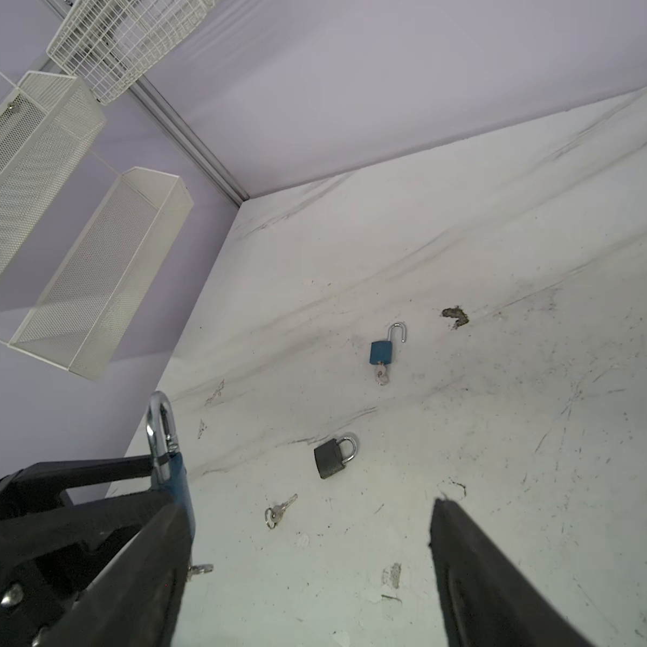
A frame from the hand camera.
Estimate how far the grey shut padlock @ column 332, row 453 sits to the left or right of the gripper tips. (Unit: cm) Format: JSON Use signs: + is left. Answer: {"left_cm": -3.3}
Is the loose key @ column 280, row 511 found on the right side of the jaws from the camera's view? Format: JSON Answer: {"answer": false}
The small blue padlock @ column 382, row 353 sits on which side of the fingers, left or right? Format: JSON Answer: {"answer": "right"}
Would moving the gripper 40 centimeters in its pointing direction leave it still before the grey shut padlock @ column 332, row 453? Format: JSON Answer: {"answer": false}
